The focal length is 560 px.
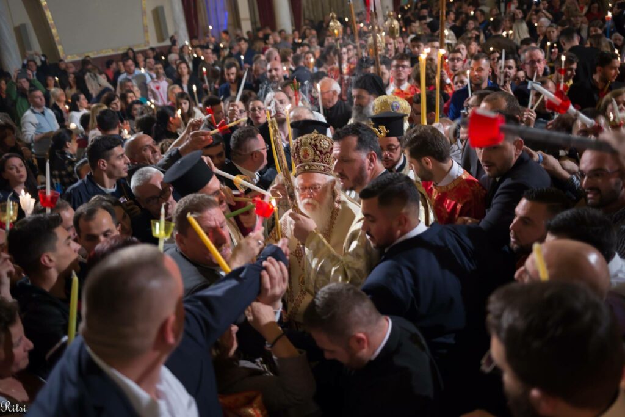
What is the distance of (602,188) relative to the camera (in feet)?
9.52

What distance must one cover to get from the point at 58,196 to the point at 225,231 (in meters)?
1.57

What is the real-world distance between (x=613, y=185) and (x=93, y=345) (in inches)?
102

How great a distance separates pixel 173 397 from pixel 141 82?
12.1 m

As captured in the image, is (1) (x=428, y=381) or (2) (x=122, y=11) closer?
(1) (x=428, y=381)

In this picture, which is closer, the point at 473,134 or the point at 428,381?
the point at 473,134

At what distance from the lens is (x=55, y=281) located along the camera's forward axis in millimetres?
2842

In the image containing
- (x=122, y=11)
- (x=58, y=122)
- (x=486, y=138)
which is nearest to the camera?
(x=486, y=138)

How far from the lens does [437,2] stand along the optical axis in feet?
51.6

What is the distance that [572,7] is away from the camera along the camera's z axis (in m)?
10.3

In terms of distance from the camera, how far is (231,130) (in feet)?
20.4

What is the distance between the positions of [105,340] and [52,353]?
101 centimetres

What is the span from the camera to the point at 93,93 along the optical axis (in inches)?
490

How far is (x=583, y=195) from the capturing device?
3.40 m

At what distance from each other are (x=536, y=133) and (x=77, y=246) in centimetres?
263

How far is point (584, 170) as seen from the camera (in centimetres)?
296

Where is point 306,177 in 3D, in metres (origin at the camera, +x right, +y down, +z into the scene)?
(-0.04, -0.19, 3.52)

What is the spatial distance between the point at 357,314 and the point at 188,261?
3.04 ft

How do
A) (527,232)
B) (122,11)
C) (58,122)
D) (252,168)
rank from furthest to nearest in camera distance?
(122,11), (58,122), (252,168), (527,232)

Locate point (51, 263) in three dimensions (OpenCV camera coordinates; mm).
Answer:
(-1317, 277, 2830)

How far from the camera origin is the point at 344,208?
3354mm

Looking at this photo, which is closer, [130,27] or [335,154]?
[335,154]

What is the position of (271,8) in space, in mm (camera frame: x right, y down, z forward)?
(-1379, -6802, 19047)
